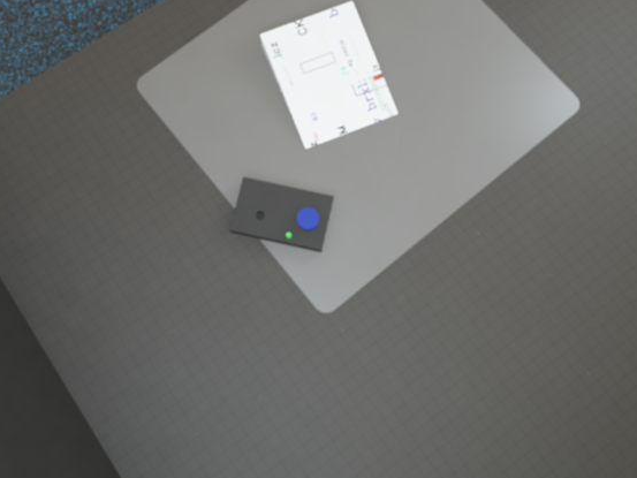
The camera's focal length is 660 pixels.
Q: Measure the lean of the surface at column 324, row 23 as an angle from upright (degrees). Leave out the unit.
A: 80
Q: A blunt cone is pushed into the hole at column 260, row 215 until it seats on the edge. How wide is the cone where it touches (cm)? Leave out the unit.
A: 1.2
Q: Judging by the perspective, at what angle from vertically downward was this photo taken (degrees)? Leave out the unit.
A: 13
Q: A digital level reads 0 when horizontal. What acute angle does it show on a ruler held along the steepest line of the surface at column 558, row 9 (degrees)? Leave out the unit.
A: 0
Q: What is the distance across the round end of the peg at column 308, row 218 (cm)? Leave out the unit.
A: 2.9
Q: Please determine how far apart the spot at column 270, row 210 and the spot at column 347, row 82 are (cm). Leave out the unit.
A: 21.5
